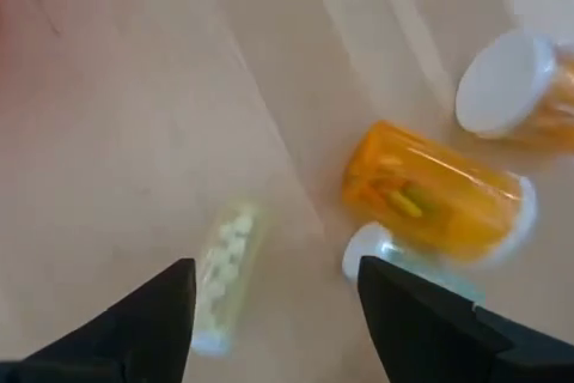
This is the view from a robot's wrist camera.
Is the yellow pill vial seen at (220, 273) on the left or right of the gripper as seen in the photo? left
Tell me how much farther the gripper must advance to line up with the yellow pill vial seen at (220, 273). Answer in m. roughly 0.055 m
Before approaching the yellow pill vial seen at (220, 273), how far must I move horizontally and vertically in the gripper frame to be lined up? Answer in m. left by 0.022 m / down by 0.030 m
